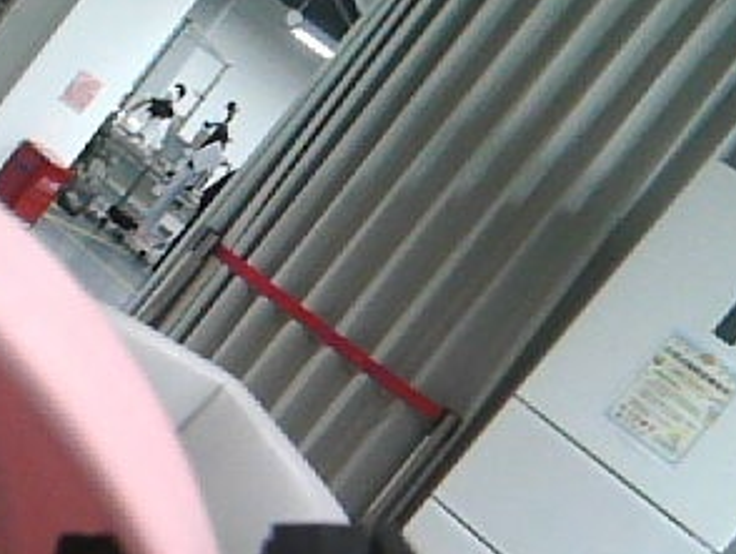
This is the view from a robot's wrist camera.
- How far does the camera sit from the surface at (707, 487)? Round it.
- 2.9 m
- In this photo, does the surface at (531, 505) lie less than 1 m from the point the shot was taken from?
- Nope
- Report the depth value at the surface at (544, 387). Round it.
- 3.1 m
- Can you estimate how far the surface at (574, 452) is from the surface at (707, 487)? Round it.
- 0.3 m
